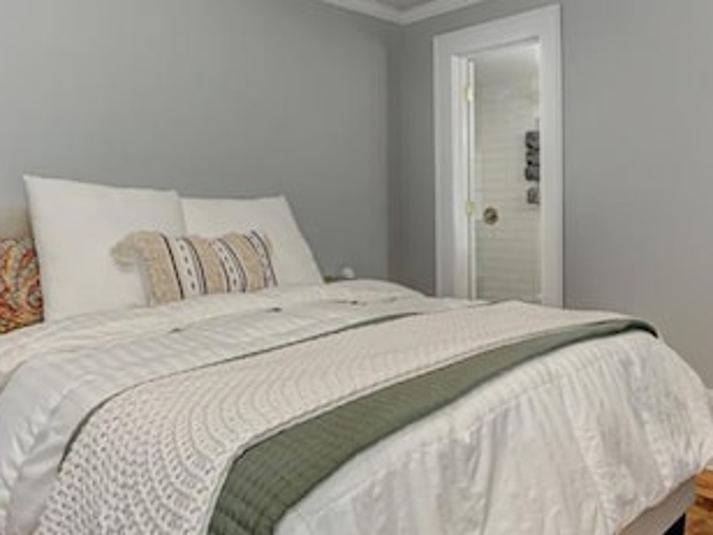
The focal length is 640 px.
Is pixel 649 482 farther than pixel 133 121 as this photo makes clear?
No

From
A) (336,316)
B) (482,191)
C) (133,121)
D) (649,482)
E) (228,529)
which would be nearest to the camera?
(228,529)

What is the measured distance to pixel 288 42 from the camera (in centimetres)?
352

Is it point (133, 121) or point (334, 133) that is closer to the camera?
point (133, 121)

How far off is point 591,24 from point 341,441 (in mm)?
2883

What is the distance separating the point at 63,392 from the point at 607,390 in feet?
4.04

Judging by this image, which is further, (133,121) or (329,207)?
(329,207)

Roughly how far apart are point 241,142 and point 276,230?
0.75 m

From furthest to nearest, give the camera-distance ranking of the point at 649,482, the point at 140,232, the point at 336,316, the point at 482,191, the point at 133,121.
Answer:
the point at 482,191 > the point at 133,121 > the point at 140,232 > the point at 336,316 > the point at 649,482

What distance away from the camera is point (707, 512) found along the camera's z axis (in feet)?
7.35

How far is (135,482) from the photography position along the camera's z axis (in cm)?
109

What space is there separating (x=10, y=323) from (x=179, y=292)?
55 centimetres

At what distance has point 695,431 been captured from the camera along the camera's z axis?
1761mm

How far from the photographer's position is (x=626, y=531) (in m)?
1.57

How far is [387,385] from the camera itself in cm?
127

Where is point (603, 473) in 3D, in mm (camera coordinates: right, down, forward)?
(531, 436, 1393)

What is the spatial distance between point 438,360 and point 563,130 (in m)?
2.29

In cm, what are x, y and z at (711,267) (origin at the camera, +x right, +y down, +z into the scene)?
(162, -1, 286)

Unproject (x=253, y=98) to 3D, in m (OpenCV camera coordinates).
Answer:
(-0.55, -0.92, 3.37)

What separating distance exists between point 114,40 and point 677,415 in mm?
2640

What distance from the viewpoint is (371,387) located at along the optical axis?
126cm

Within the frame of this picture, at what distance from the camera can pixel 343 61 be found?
382cm

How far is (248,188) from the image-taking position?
3.38 metres
